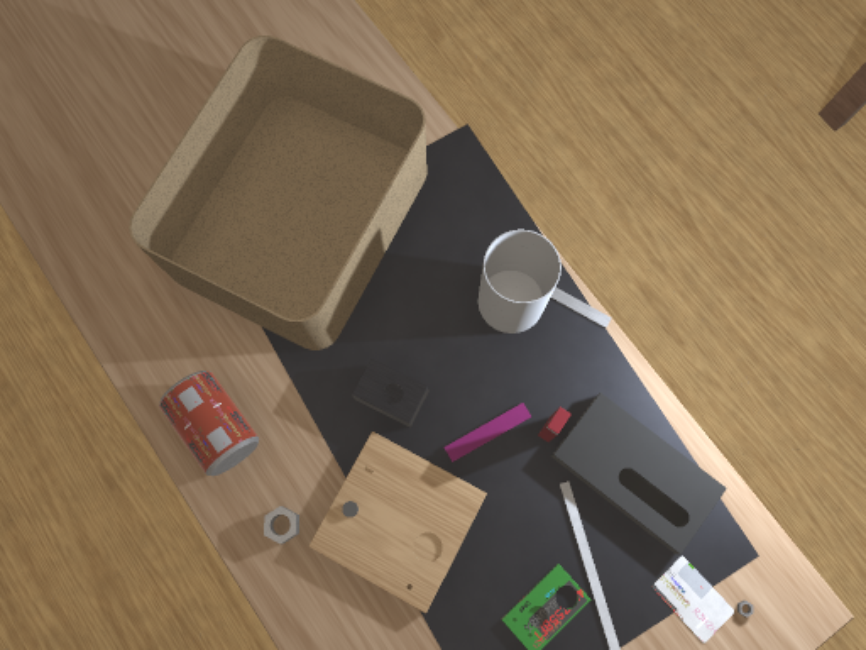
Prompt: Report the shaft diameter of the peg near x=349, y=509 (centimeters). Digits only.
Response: 1.9

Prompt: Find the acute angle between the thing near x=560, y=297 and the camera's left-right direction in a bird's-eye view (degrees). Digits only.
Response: 31

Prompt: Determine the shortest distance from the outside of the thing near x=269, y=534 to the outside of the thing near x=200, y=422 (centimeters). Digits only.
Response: 7.4

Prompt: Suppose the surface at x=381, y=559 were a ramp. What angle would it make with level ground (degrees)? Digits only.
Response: 0

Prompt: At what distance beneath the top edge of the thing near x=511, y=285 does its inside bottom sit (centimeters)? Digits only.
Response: 13.8

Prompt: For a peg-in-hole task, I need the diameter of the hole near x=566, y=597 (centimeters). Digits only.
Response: 2.7

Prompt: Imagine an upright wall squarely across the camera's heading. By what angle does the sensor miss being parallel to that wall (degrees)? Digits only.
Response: 75

